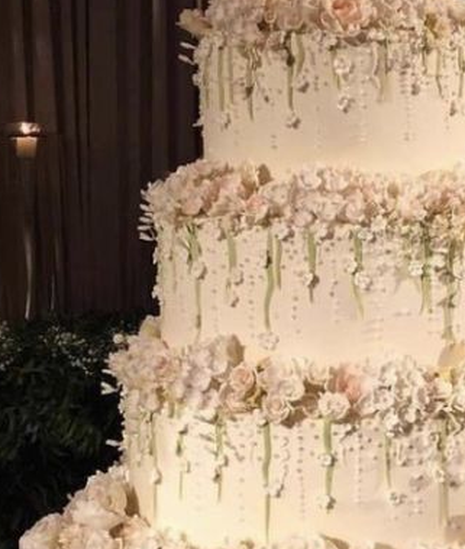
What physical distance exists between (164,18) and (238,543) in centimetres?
125

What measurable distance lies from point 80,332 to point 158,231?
0.63 metres

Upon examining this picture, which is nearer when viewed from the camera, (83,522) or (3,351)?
(83,522)

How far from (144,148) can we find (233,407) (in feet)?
2.69

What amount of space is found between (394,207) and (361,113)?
0.70ft

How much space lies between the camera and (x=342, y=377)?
257cm

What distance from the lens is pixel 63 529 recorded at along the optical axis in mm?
2916

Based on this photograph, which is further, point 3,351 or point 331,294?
point 3,351

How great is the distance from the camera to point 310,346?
2.61 m

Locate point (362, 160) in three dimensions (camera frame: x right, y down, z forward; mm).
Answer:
(278, -244, 2617)

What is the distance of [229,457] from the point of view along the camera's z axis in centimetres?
265

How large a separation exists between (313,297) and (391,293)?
17 cm

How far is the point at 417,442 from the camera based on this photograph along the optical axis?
2587mm

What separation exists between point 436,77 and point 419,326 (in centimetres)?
54

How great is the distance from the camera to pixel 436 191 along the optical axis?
2.59 metres

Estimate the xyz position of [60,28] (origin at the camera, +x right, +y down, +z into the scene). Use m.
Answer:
(-0.42, -0.60, 3.11)

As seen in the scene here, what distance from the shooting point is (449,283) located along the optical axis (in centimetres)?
263

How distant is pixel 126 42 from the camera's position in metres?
3.04

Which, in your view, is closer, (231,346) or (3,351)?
(231,346)

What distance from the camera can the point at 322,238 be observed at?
101 inches

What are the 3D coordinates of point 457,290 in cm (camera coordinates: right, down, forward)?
(49, 3, 264)
